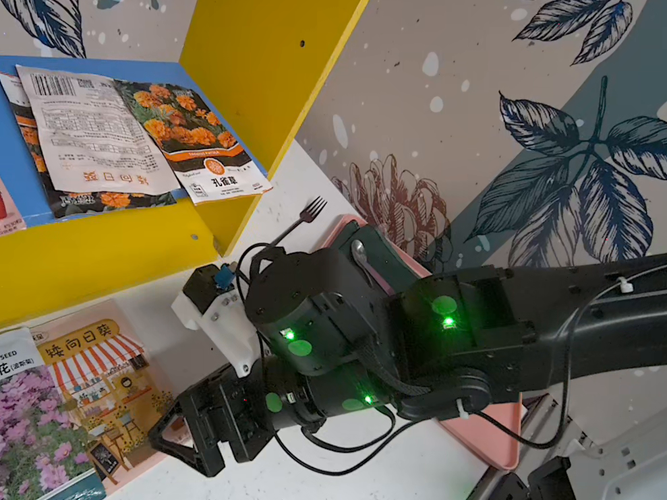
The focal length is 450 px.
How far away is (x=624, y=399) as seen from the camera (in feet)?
2.57

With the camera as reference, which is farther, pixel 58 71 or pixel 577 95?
pixel 577 95

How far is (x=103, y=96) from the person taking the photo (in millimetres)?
443

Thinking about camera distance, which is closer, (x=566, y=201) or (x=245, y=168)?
(x=245, y=168)

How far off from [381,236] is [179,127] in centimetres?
43.3

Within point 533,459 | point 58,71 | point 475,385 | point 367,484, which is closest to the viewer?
point 475,385

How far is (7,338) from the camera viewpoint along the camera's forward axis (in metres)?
0.37

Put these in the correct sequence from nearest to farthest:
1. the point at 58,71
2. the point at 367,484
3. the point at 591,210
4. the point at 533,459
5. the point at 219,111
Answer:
the point at 58,71 < the point at 367,484 < the point at 219,111 < the point at 533,459 < the point at 591,210

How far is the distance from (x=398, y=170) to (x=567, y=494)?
0.57m

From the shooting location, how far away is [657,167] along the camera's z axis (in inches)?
27.68

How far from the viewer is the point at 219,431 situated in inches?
13.15

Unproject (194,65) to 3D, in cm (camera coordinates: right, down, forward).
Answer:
(-17.8, -21.7, 57.1)

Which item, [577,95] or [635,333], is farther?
[577,95]

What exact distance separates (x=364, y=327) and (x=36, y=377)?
306 millimetres

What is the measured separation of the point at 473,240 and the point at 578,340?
0.59 m

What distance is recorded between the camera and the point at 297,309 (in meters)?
0.27

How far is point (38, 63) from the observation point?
432 millimetres

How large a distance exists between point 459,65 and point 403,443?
56.3cm

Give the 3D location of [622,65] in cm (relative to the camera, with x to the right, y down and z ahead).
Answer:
(36.3, -22.0, 70.2)

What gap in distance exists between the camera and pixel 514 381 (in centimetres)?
28.5

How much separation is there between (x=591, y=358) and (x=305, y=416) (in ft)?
0.58

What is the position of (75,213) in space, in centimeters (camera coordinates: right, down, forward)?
(-20.8, -2.8, 33.6)

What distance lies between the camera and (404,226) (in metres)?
0.93
